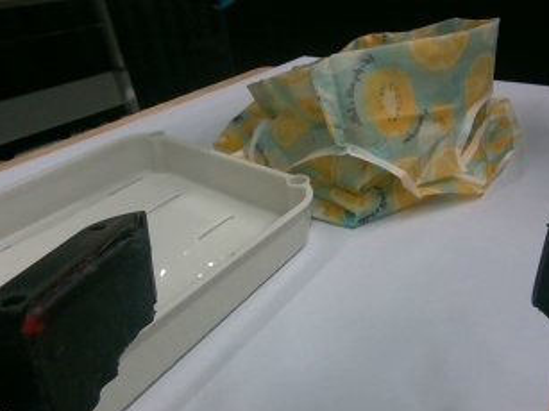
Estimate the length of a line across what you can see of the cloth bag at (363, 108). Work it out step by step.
True size: about 12.2 cm
Endpoints: (347, 48), (391, 213)
Apparent size = sqrt((391 - 347)^2 + (213 - 48)^2) = 171 px
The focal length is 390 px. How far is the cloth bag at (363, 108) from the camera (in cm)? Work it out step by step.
Distance from the camera = focal length * true size / apparent size = 390 * 12.2 / 171 = 27.8 cm
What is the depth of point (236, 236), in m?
0.282
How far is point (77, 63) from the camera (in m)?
1.585
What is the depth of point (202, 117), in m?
0.506
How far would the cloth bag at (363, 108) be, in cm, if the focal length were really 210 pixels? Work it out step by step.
Distance from the camera = focal length * true size / apparent size = 210 * 12.2 / 171 = 15.0 cm
